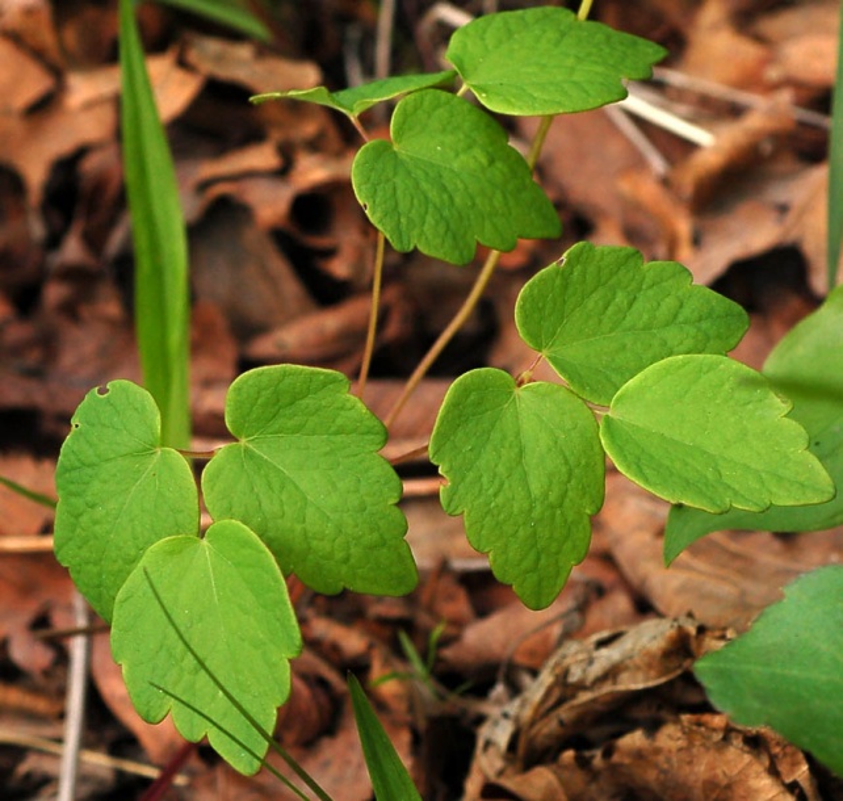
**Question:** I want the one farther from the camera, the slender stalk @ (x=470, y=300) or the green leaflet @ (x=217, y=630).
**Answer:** The slender stalk.

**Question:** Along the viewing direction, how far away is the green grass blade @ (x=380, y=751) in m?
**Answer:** About 0.143 m.

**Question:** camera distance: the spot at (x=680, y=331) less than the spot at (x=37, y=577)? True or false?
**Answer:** True.

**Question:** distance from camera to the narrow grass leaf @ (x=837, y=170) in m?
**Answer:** About 0.177 m.

